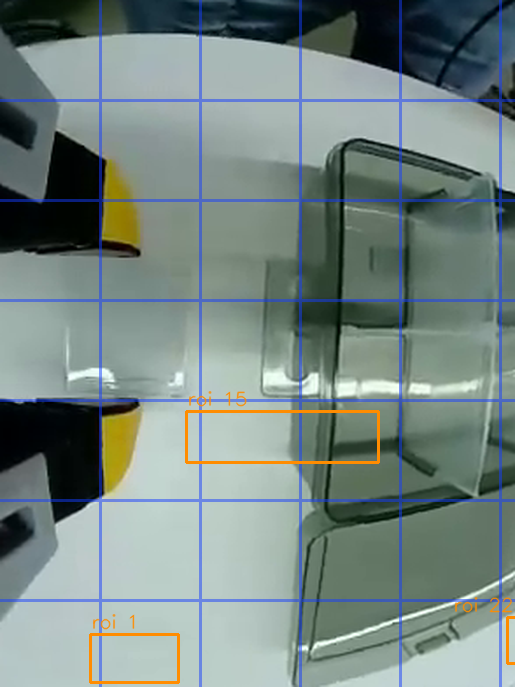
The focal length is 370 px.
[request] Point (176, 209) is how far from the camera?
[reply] Estimated at 133 mm.
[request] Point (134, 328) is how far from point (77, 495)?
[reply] About 72 mm apart.
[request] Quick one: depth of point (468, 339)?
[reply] About 112 mm.
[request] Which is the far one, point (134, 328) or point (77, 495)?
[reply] That would be point (134, 328).
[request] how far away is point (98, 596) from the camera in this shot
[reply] Around 136 mm.
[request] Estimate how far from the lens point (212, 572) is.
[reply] Roughly 145 mm from the viewpoint.
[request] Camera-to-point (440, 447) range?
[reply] The camera is 124 mm from point (440, 447).
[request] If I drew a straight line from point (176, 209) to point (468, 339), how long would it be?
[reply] Around 117 mm, point to point.
